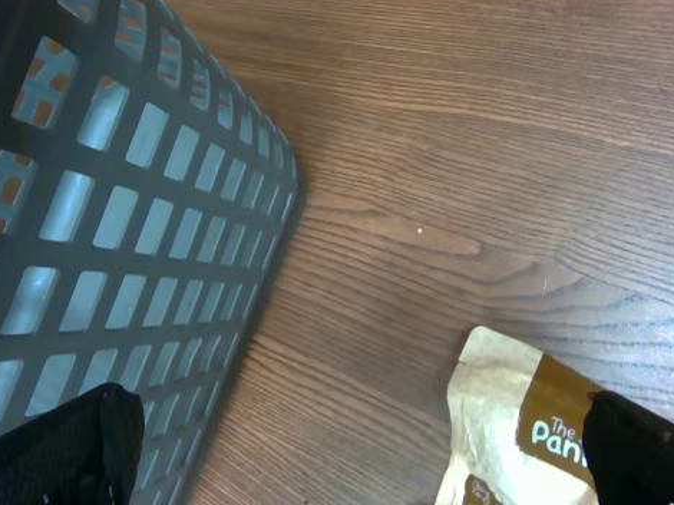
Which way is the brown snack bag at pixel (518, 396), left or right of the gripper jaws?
right
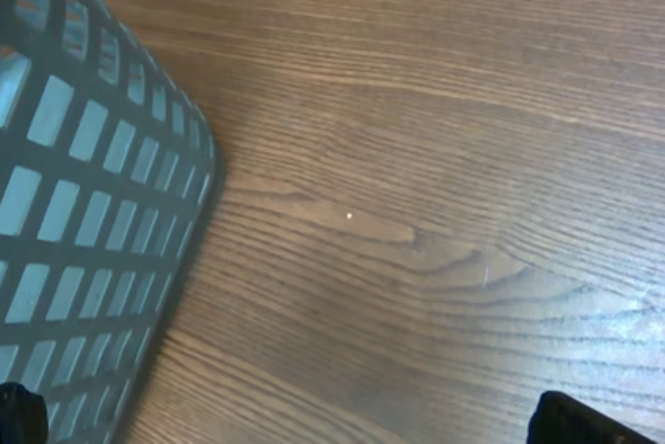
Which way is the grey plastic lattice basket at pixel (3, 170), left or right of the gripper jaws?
left
